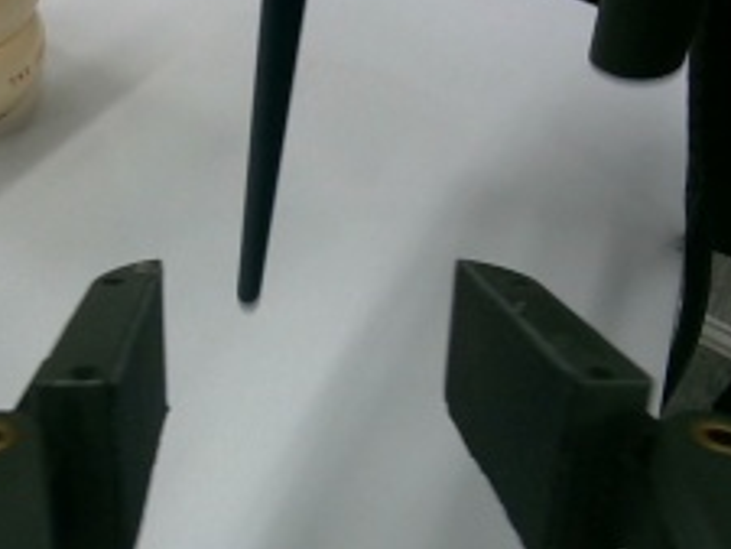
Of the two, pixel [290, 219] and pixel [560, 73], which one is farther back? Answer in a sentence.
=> Of the pair pixel [290, 219] and pixel [560, 73], the one farther out is pixel [560, 73].
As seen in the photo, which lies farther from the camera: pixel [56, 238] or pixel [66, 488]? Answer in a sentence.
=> Seen from the camera, of pixel [56, 238] and pixel [66, 488] the further one is pixel [56, 238].
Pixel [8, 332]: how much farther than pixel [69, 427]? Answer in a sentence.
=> The front-to-back separation from pixel [69, 427] back to pixel [8, 332] is 13.8 cm.
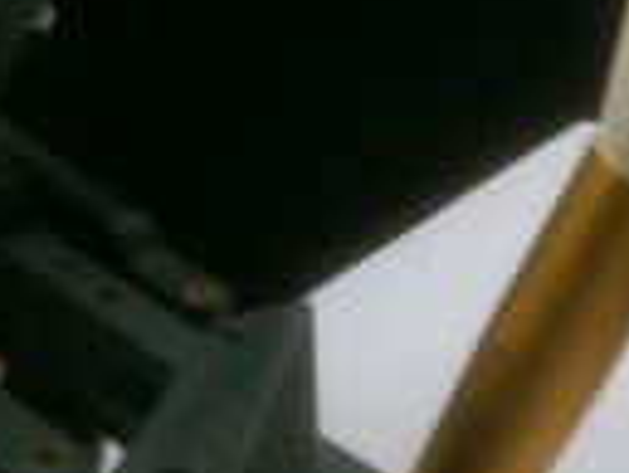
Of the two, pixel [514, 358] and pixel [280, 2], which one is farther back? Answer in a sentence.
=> Of the pair pixel [514, 358] and pixel [280, 2], the one farther out is pixel [280, 2].
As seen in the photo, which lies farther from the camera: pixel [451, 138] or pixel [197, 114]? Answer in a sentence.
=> Seen from the camera, of pixel [451, 138] and pixel [197, 114] the further one is pixel [451, 138].
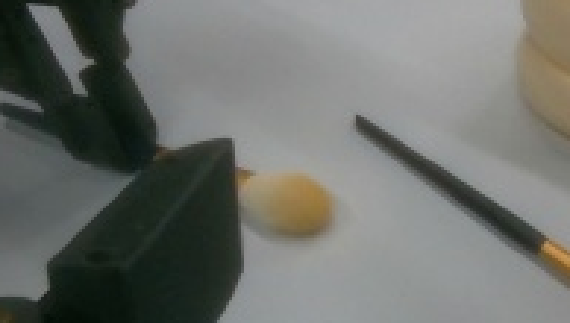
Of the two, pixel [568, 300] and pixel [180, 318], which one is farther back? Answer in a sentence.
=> Of the pair pixel [568, 300] and pixel [180, 318], the one farther out is pixel [568, 300].
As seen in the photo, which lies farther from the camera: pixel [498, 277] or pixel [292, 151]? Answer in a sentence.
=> Seen from the camera, of pixel [498, 277] and pixel [292, 151] the further one is pixel [292, 151].
